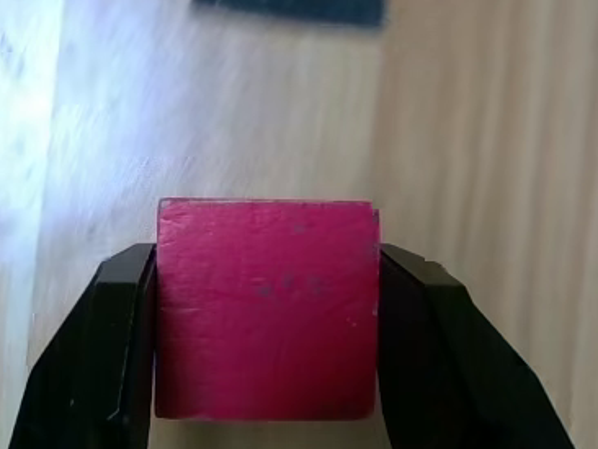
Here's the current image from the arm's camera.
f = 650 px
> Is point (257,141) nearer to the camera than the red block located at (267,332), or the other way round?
red block located at (267,332)
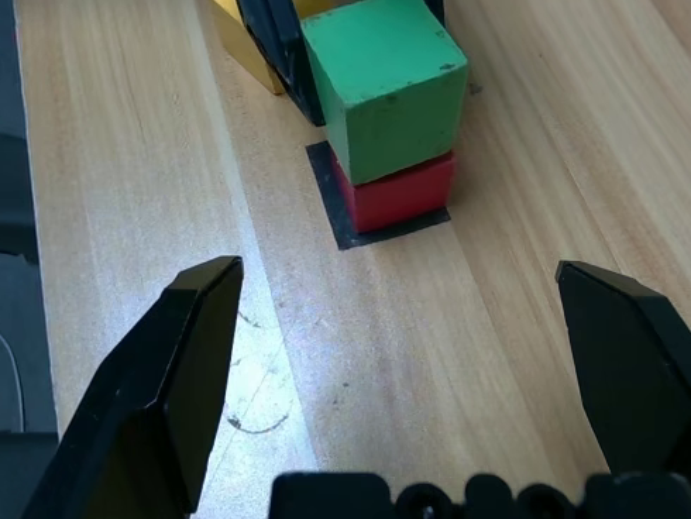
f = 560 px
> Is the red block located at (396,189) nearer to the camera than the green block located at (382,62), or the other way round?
green block
